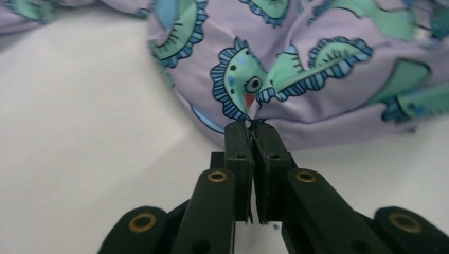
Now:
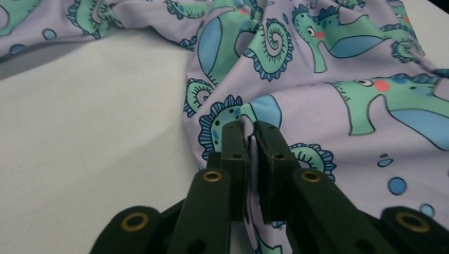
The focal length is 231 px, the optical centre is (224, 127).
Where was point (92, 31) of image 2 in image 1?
[37, 16]
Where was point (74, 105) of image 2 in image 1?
[23, 101]
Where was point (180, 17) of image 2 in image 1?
out of view
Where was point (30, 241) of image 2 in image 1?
out of view
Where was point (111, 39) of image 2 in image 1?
[60, 23]
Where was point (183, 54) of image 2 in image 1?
[142, 26]
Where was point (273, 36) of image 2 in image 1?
out of view
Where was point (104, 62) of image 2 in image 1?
[53, 50]
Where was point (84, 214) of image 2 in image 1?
[40, 217]
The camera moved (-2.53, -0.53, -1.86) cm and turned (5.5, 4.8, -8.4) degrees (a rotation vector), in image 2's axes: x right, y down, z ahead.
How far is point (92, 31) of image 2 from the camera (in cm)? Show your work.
Same point in image 1: (37, 16)
Lens distortion: small
Corrected for the turn = (37, 16) rotated by (-5.5, -4.8, 8.4) degrees = (30, 8)
Shift in x = 30 - 92 = -62 px
Pixels from centre = 30 - 224 = -194 px
Depth = (focal length * move right - pixels from centre * move ahead) / shift = (231 * (-2.53) - (-194) * (-1.86)) / (-62) = (-584.43 - 360.84) / (-62) = -945.27 / (-62) = 15.2 cm
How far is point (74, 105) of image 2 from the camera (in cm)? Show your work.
Same point in image 1: (23, 101)
Lens distortion: small
Corrected for the turn = (23, 101) rotated by (-5.5, -4.8, 8.4) degrees = (-6, 90)
Shift in x = -6 - 74 = -80 px
Pixels from centre = -6 - 224 = -230 px
Depth = (focal length * move right - pixels from centre * move ahead) / shift = (231 * (-2.53) - (-230) * (-1.86)) / (-80) = (-584.43 - 427.8) / (-80) = -1012.23 / (-80) = 12.7 cm
